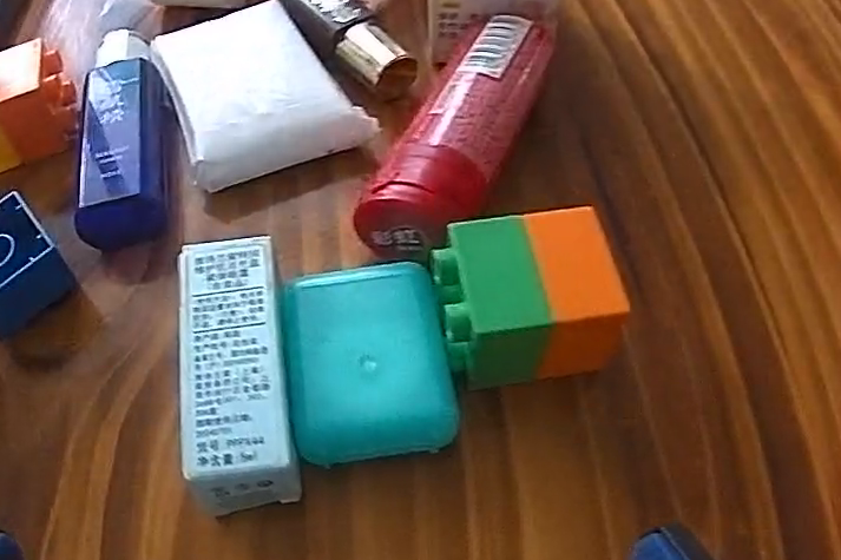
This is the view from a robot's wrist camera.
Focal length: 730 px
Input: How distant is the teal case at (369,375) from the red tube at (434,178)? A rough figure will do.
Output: 54 millimeters.
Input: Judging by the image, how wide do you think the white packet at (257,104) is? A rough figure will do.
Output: 50 millimeters.
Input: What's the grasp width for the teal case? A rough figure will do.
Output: 38 millimeters.
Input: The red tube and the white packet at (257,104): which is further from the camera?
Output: The white packet.
